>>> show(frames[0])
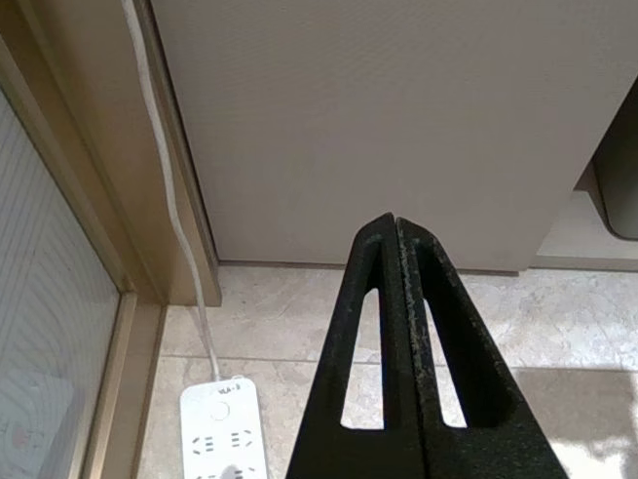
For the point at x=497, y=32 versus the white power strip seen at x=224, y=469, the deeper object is the white power strip seen at x=224, y=469.
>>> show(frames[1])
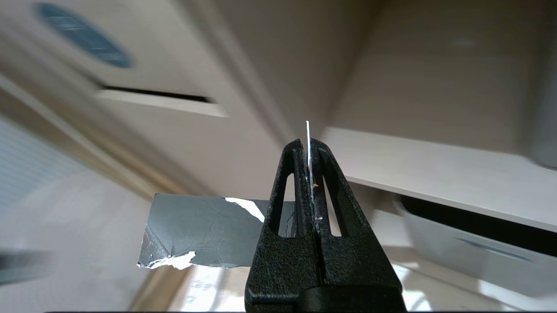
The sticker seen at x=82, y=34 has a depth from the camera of 0.299 meters.
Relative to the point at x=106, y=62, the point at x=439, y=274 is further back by 0.253 meters.
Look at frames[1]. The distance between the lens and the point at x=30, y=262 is 0.569 meters.
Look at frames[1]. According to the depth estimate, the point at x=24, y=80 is 0.452 meters from the camera.
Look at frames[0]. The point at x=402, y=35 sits 0.508 meters from the camera.
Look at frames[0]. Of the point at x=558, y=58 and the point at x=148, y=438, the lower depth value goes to the point at x=558, y=58.
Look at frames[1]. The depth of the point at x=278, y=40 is 0.279 meters.
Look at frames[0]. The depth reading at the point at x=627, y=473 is 0.715 meters.
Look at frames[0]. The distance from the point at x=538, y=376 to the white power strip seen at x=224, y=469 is 0.396 meters.
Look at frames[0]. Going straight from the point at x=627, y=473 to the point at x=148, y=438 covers 0.564 meters.
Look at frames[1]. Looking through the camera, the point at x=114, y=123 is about 0.560 meters away.
